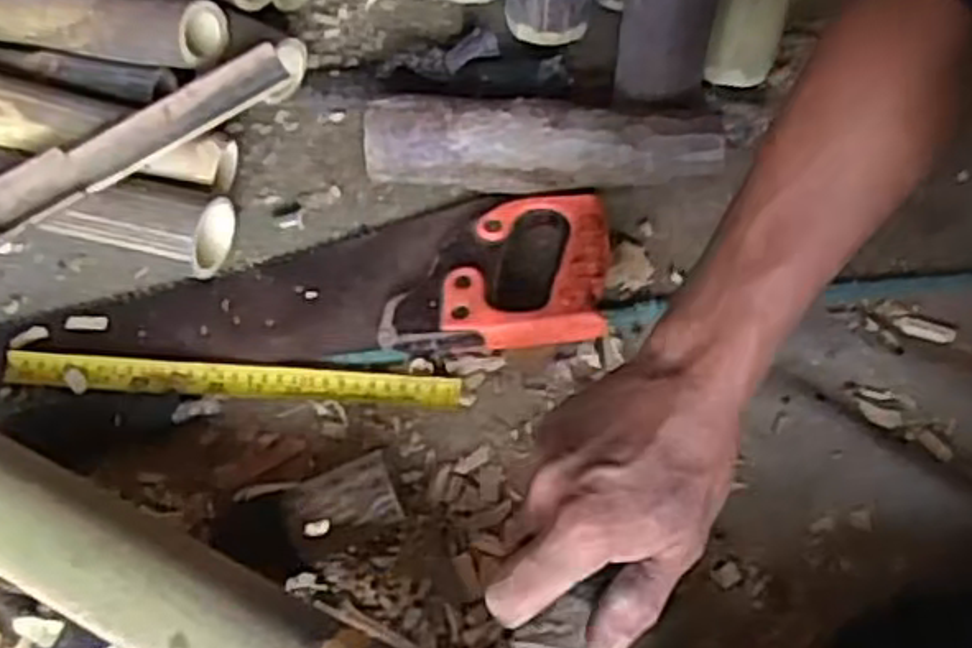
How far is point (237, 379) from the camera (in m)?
0.66
